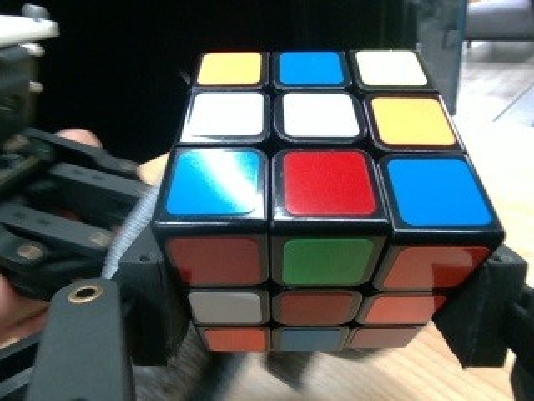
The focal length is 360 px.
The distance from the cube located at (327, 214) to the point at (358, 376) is 19 cm.
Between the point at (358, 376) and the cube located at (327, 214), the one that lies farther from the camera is the point at (358, 376).
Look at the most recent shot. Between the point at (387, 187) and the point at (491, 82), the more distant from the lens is the point at (491, 82).
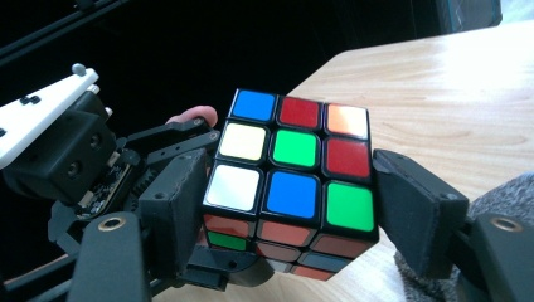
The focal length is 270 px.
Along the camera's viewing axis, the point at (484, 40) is 39 cm out.
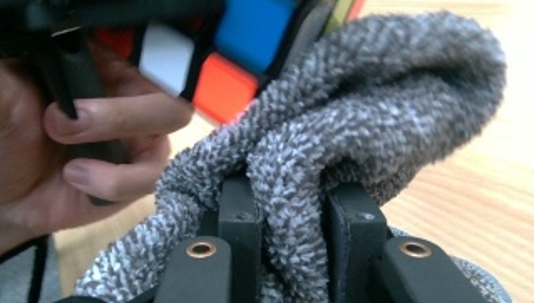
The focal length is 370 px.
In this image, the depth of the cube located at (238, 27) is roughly 8 cm.
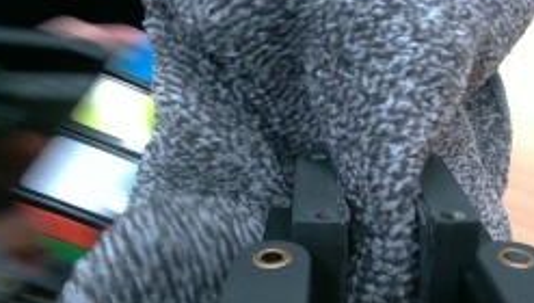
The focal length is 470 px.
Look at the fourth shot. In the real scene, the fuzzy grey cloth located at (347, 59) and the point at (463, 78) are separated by 2 cm, point to point.
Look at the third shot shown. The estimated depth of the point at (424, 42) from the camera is 9 cm.
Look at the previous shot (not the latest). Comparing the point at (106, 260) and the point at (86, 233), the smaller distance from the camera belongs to the point at (106, 260).
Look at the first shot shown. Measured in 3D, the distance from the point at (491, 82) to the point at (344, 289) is 288 cm.
